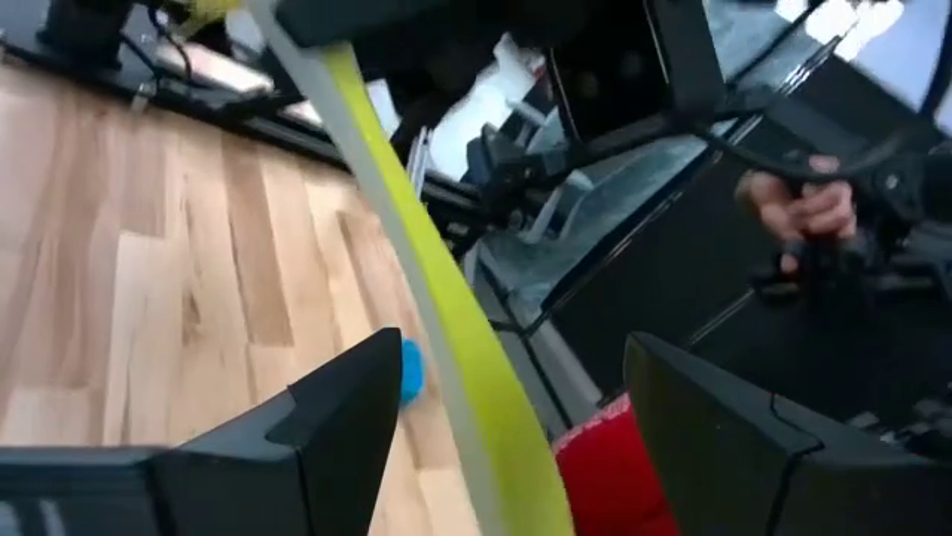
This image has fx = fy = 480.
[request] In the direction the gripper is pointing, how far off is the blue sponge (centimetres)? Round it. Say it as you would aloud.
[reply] twenty-eight centimetres
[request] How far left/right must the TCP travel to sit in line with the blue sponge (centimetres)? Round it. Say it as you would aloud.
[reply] left seven centimetres
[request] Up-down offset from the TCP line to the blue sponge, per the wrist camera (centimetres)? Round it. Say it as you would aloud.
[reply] down nineteen centimetres
